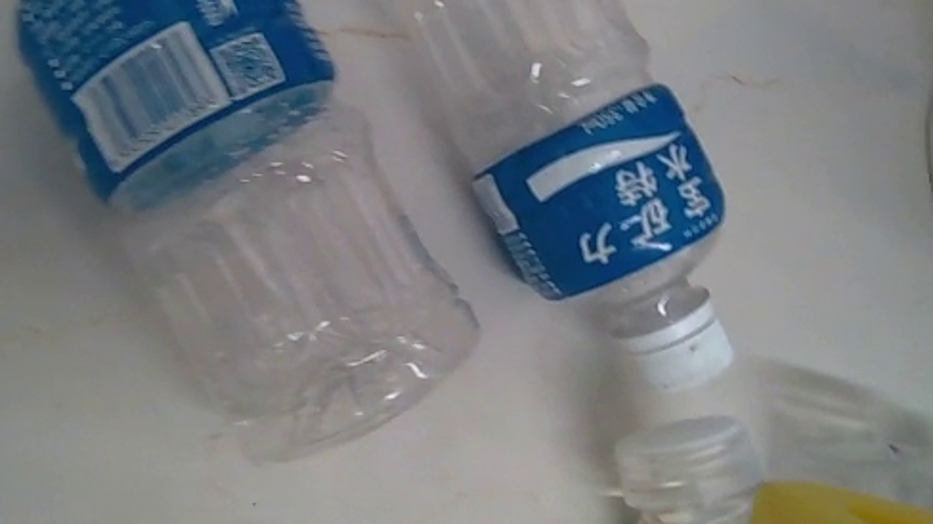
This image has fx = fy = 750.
How should I move — left/right, up/down — so the gripper aims at the white-capped blue-label bottle at (220, 167)? (in metres) Leave out the unit. Count right and up as positive. -0.031, 0.017
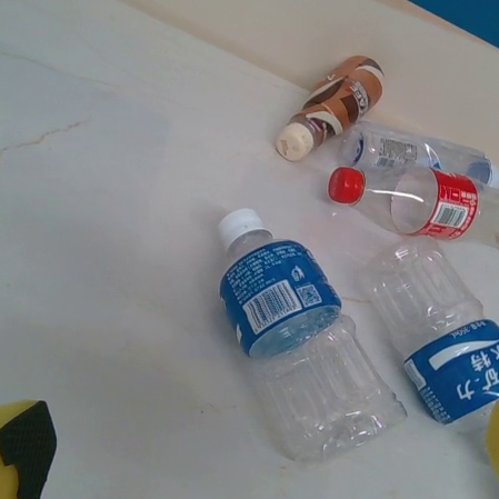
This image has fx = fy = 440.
How should I move — left/right, up/down — so the gripper aims at the brown bottle? (in metres) Leave out the unit. Positive means right and up. 0.066, 0.024
